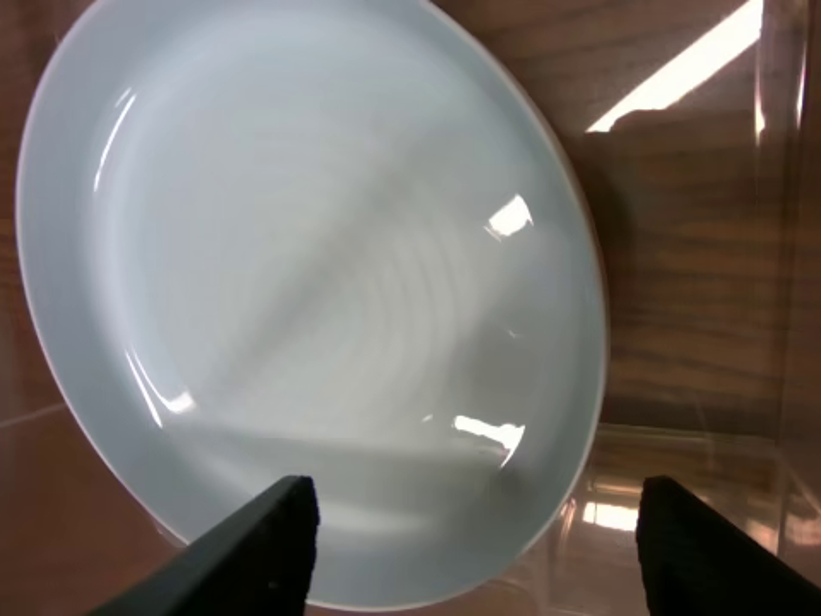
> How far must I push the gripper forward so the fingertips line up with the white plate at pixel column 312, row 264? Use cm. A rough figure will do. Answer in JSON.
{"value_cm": 9}
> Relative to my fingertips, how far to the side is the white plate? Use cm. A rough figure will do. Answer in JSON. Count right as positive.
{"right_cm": -5}
